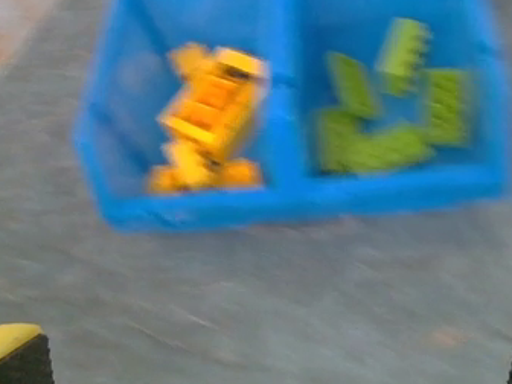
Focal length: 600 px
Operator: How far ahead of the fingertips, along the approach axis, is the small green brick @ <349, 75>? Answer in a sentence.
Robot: Along the tool axis, the small green brick @ <349, 75> sits beyond the tool tip by 42.7 cm.
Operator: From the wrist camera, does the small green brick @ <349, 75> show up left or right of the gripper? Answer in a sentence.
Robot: In the photo, the small green brick @ <349, 75> is found to the right of the gripper.
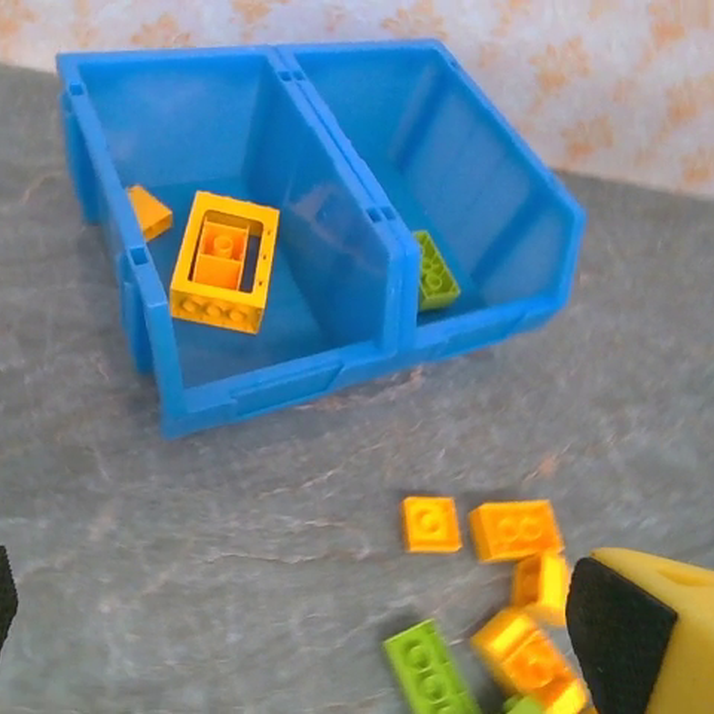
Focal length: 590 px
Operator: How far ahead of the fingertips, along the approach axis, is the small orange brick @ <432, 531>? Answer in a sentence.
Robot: Along the tool axis, the small orange brick @ <432, 531> sits beyond the tool tip by 21.2 cm.
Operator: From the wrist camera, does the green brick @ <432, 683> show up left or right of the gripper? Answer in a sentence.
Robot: In the photo, the green brick @ <432, 683> is found to the right of the gripper.
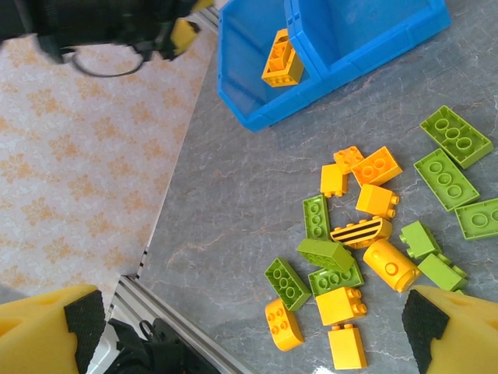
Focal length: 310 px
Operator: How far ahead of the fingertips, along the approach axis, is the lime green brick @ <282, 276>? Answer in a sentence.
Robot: Along the tool axis, the lime green brick @ <282, 276> sits beyond the tool tip by 24.2 cm.
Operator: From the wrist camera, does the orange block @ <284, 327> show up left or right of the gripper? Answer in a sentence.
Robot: In the photo, the orange block @ <284, 327> is found to the right of the gripper.
